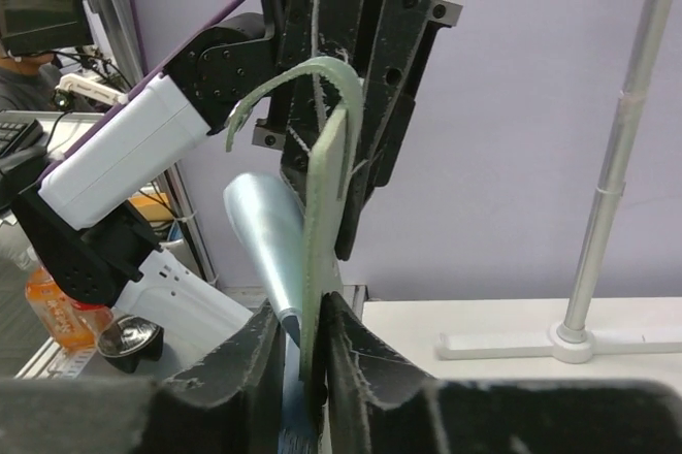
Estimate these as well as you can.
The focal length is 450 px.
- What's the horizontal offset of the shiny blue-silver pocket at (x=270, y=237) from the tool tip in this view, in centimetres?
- left 1.1 centimetres
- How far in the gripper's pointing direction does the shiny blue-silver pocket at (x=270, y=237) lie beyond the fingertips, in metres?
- ~0.015 metres
